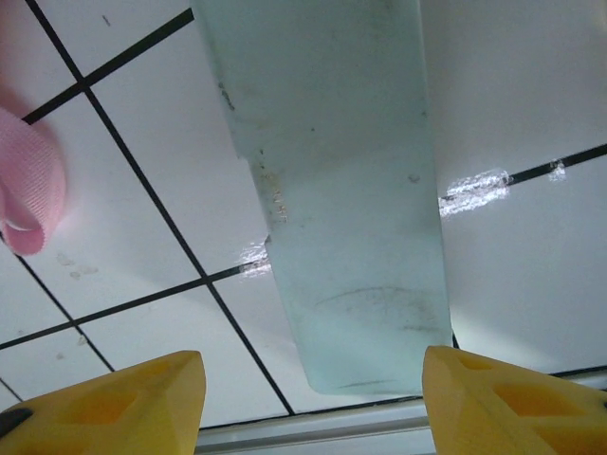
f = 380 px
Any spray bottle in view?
nope
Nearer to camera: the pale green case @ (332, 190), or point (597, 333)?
pale green case @ (332, 190)
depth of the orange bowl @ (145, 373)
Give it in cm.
not visible
